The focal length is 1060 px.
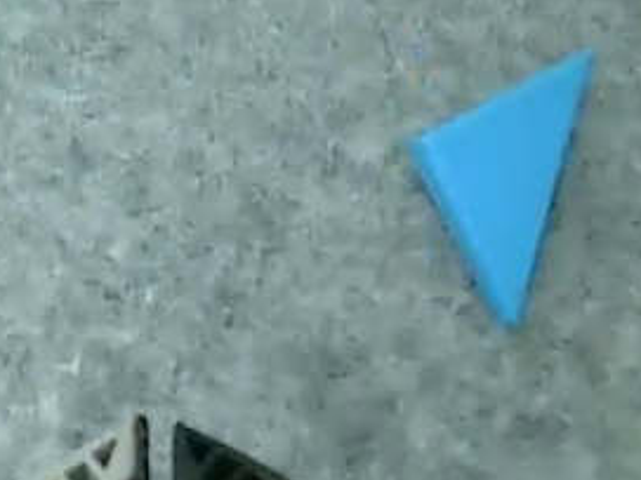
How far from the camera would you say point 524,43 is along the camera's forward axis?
7.47 inches

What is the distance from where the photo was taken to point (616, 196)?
0.188m

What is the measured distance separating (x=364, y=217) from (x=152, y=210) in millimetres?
36

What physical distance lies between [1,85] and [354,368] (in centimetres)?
7.6

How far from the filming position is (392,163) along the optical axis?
0.603 feet

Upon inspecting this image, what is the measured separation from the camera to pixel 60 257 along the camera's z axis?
0.574ft

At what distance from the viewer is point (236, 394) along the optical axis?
175 mm

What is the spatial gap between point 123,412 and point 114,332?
13 millimetres

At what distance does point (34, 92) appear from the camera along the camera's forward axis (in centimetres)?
17.8

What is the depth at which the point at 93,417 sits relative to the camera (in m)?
0.172

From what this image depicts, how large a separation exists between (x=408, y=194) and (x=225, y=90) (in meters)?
0.036

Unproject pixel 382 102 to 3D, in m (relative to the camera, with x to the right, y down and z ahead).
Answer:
(0.011, -0.023, 0.185)

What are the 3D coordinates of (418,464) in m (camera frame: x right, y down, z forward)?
(0.016, 0.038, 0.177)

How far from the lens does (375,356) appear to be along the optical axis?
0.587 feet
